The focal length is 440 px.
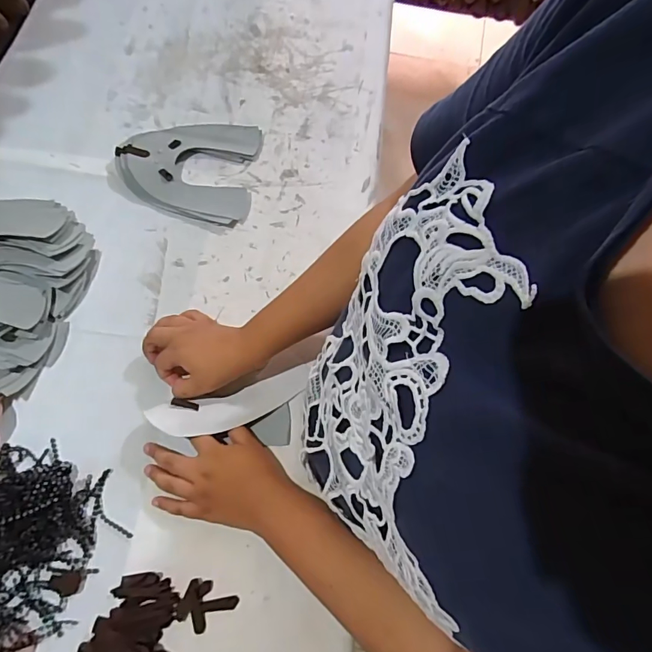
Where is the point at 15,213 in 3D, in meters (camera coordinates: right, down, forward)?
(-0.376, -0.137, 0.533)

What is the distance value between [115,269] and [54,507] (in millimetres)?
270

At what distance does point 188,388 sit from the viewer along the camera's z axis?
0.455 metres

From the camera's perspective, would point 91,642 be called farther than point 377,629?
Yes

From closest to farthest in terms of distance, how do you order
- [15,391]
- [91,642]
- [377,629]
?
1. [377,629]
2. [91,642]
3. [15,391]

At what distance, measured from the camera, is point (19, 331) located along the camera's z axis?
0.488m

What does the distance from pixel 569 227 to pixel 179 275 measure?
46.6cm

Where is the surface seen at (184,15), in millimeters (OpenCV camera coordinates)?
(-228, -500, 711)

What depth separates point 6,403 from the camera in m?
0.474

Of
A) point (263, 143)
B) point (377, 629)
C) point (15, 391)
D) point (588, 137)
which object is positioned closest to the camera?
point (588, 137)

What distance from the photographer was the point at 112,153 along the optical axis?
0.600 metres

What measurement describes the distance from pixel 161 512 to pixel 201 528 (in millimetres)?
45

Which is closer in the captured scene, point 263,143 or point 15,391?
point 15,391

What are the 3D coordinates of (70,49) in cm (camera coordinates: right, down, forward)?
(-39.2, -42.4, 67.6)

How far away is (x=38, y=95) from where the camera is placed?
63.6 cm

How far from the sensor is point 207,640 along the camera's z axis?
406 mm

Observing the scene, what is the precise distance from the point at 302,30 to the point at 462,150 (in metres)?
0.648

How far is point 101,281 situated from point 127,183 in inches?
5.65

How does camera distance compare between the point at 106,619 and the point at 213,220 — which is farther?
the point at 213,220

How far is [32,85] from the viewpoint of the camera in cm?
64.3

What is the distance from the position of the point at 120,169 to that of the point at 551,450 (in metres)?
0.606

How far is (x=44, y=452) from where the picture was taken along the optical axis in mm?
462

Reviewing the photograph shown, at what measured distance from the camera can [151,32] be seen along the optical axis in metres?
0.704
